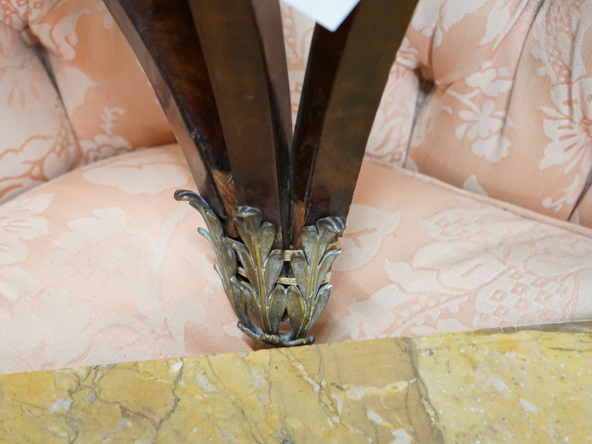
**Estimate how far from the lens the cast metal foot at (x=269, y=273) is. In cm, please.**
Somewhere near 44.4 centimetres.

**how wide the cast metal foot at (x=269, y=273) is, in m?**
Approximately 0.082 metres.

